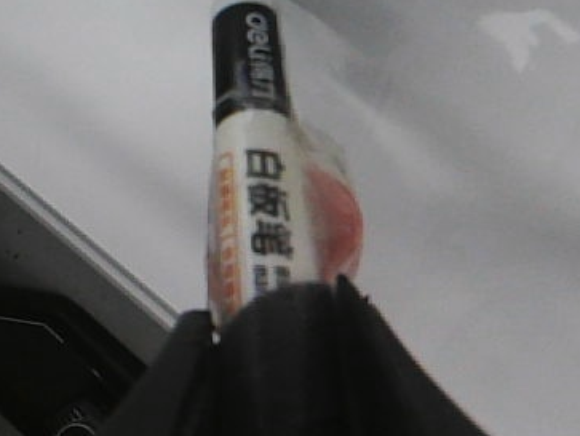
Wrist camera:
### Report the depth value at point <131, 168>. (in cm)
28.2 centimeters

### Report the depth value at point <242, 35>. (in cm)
15.1 centimeters

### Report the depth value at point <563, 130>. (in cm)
16.2 centimeters

